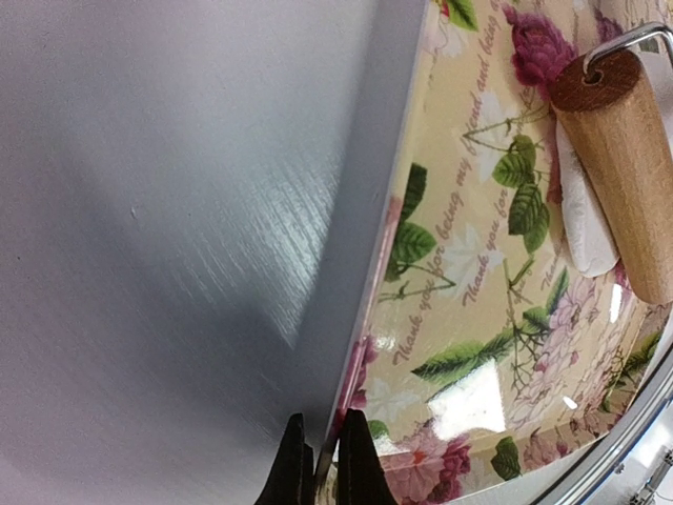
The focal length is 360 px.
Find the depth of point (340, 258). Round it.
around 8 cm

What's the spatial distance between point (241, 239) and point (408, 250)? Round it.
around 4 cm

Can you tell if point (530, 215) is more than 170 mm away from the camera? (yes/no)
no

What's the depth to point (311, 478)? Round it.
around 7 cm

